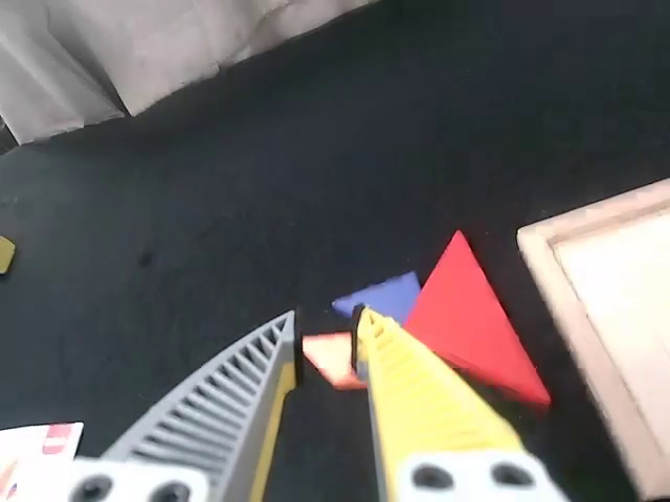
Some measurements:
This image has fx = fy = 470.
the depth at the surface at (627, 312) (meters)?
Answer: 0.208 m
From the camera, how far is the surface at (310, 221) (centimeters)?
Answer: 31.5 cm
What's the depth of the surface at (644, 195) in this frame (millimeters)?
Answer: 232 mm
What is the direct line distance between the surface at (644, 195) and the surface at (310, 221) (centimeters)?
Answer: 18.4 cm
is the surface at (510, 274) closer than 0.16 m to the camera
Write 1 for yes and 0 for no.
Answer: 0
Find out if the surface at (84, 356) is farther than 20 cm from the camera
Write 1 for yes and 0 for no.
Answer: 1
